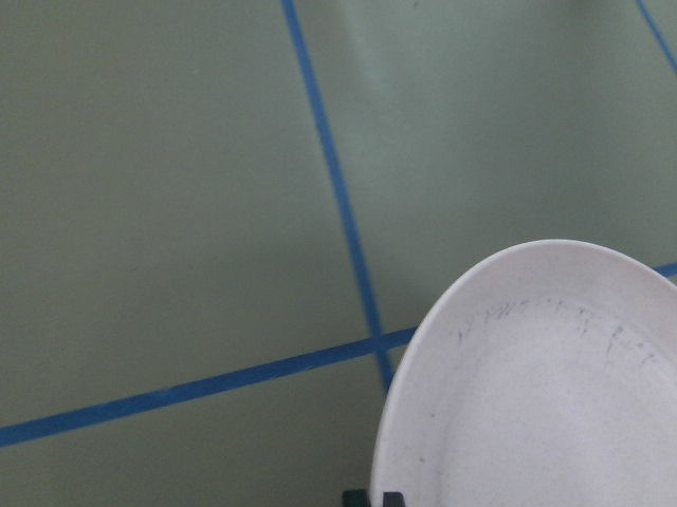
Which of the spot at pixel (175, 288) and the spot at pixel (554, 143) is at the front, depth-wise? the spot at pixel (175, 288)
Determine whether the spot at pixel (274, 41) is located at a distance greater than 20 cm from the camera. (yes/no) yes
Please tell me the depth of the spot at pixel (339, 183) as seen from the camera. around 36.6 cm
